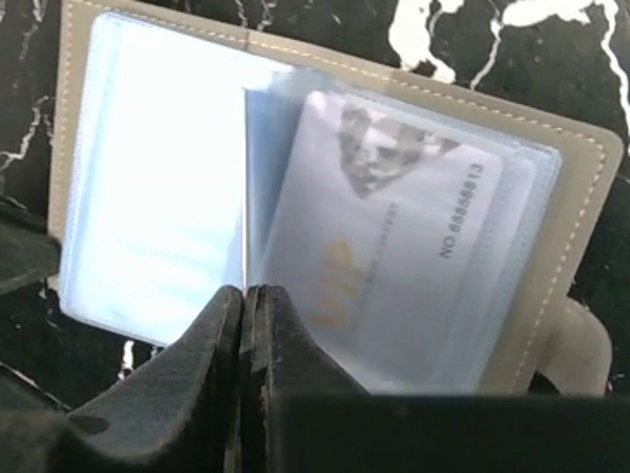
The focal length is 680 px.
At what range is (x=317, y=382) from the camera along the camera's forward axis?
8.9 cm

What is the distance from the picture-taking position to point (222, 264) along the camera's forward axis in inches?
7.88

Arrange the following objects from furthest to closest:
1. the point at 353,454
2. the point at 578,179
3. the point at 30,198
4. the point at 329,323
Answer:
the point at 30,198, the point at 329,323, the point at 578,179, the point at 353,454

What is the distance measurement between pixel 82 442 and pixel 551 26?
0.16 m

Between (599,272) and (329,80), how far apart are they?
0.276 ft

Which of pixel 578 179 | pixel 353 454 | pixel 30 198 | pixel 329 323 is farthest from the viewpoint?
pixel 30 198

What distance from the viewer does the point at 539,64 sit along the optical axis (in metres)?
0.16

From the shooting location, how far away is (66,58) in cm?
22.6

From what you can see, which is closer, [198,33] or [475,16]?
[475,16]

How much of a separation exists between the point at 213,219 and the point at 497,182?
0.08 meters

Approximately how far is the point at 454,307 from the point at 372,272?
0.02 m

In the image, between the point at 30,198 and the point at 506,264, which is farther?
the point at 30,198

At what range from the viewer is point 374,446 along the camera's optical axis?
0.03 m

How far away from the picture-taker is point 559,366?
6.90 inches

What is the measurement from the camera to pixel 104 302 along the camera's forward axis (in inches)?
8.55

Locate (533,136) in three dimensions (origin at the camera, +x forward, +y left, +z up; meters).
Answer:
(0.167, -0.053, 0.024)

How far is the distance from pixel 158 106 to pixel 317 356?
117mm

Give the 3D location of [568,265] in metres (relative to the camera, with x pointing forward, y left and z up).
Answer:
(0.170, -0.062, -0.007)

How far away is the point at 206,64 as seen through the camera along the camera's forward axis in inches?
7.34

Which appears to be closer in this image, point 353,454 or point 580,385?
point 353,454

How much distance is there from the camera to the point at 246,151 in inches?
7.39

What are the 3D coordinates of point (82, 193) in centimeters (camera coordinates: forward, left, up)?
(20.8, 7.2, 1.4)

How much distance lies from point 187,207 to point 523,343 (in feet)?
0.33
